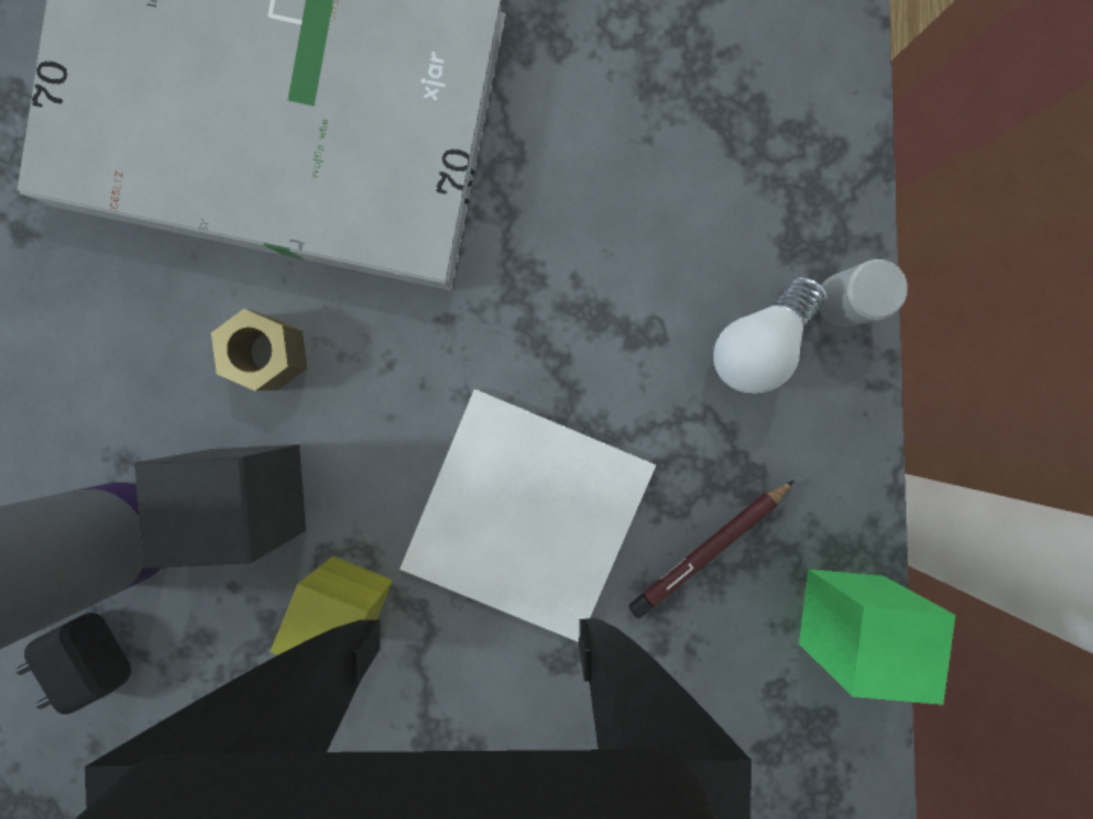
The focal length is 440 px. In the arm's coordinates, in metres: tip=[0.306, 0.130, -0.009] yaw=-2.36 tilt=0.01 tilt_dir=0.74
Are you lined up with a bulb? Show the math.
Bulb: at (767, 340)
Where the gripper would land: (499, 560)
Offset right in the picture ≈ 0.115 m
Offset up in the picture ≈ 0.104 m
Picture right, in the arm's axes = (cos(yaw), sin(yaw)) = (cos(-2.36), sin(-2.36)) = (-0.710, -0.704)
Picture up, in the arm's axes = (-sin(yaw), cos(yaw)) = (0.704, -0.710)
Move = offset right × picture right + offset up × picture up = 0.115 × (-0.710, -0.704) + 0.104 × (0.704, -0.710) = (-0.008, -0.155) m
Target = tip + move = (0.306, 0.130) + (-0.008, -0.155) = (0.298, -0.025) m
Distance to move = √((-0.008)² + (-0.155)²) = 0.155 m
Lined up (within 0.02 m)? 0.155 ≥ 0.02, so no
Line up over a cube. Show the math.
Cube: at (219, 505)
Where the gripper would land: (499, 560)
Offset right in the picture ≈ -0.107 m
Offset up in the picture ≈ 0.037 m
Picture right, in the arm's axes = (cos(yaw), sin(yaw)) = (cos(-2.36), sin(-2.36)) = (-0.710, -0.704)
Picture up, in the arm's axes = (-sin(yaw), cos(yaw)) = (0.704, -0.710)
Move = offset right × picture right + offset up × picture up = -0.107 × (-0.710, -0.704) + 0.037 × (0.704, -0.710) = (0.102, 0.049) m
Target = tip + move = (0.306, 0.130) + (0.102, 0.049) = (0.408, 0.179) m
Distance to move = √(0.102² + 0.049²) = 0.113 m
Lined up before moving (within 0.02 m)? 0.113 ≥ 0.02, so no
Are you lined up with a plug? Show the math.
Plug: at (76, 663)
Where the gripper would land: (499, 560)
Offset right in the picture ≈ -0.191 m
Offset up in the picture ≈ -0.042 m
Picture right, in the arm's axes = (cos(yaw), sin(yaw)) = (cos(-2.36), sin(-2.36)) = (-0.710, -0.704)
Picture up, in the arm's axes = (-sin(yaw), cos(yaw)) = (0.704, -0.710)
Move = offset right × picture right + offset up × picture up = -0.191 × (-0.710, -0.704) + (-0.042) × (0.704, -0.710) = (0.106, 0.164) m
Target = tip + move = (0.306, 0.130) + (0.106, 0.164) = (0.412, 0.294) m
Distance to move = √(0.106² + 0.164²) = 0.195 m
Lined up (within 0.02 m)? 0.195 ≥ 0.02, so no
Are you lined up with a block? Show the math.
Block: at (331, 601)
Where the gripper would land: (499, 560)
Offset right in the picture ≈ -0.068 m
Offset up in the picture ≈ -0.007 m
Picture right, in the arm's axes = (cos(yaw), sin(yaw)) = (cos(-2.36), sin(-2.36)) = (-0.710, -0.704)
Picture up, in the arm's axes = (-sin(yaw), cos(yaw)) = (0.704, -0.710)
Move = offset right × picture right + offset up × picture up = -0.068 × (-0.710, -0.704) + (-0.007) × (0.704, -0.710) = (0.043, 0.053) m
Target = tip + move = (0.306, 0.130) + (0.043, 0.053) = (0.349, 0.183) m
Distance to move = √(0.043² + 0.053²) = 0.068 m
Lined up (within 0.02 m)? 0.068 ≥ 0.02, so no
